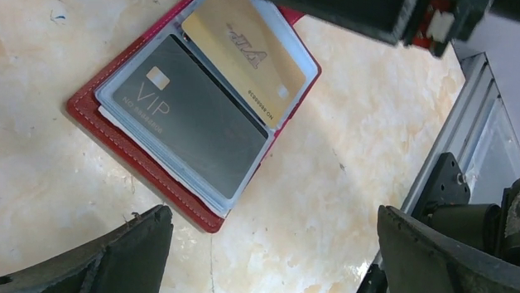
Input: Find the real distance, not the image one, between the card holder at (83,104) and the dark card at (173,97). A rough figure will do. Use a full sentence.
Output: The direct distance between the card holder at (83,104) and the dark card at (173,97) works out to 2 inches.
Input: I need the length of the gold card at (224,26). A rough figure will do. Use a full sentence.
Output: Measured along its longest side, the gold card at (224,26) is about 3 inches.
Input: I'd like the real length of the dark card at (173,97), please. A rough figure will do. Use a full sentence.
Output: Tip to tip, the dark card at (173,97) measures about 3 inches.
